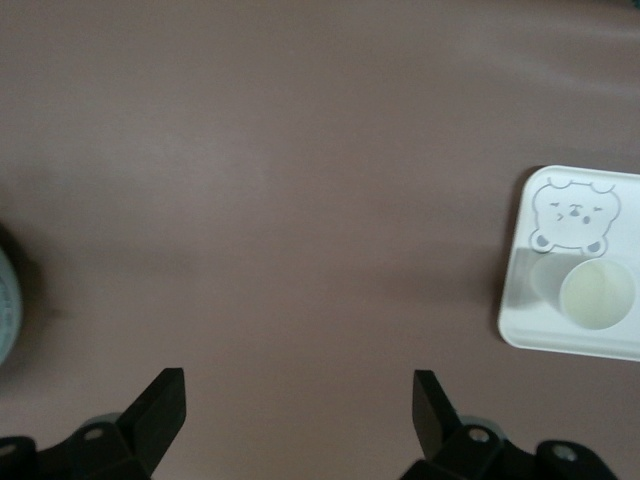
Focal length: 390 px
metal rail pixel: no metal rail visible
